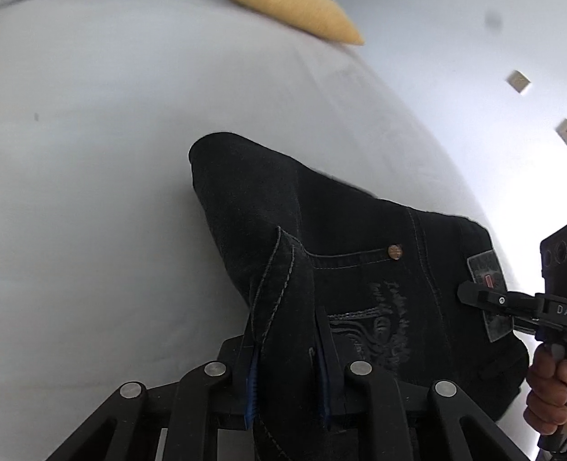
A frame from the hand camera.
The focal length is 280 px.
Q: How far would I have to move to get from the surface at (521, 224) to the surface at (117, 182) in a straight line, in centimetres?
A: 153 centimetres
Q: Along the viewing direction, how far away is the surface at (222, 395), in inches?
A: 3 inches
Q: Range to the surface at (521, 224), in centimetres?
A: 103 centimetres
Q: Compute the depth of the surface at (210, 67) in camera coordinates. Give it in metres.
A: 0.26 metres
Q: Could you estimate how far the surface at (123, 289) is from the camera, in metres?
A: 0.12 metres
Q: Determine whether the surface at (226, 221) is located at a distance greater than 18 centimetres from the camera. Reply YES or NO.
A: NO
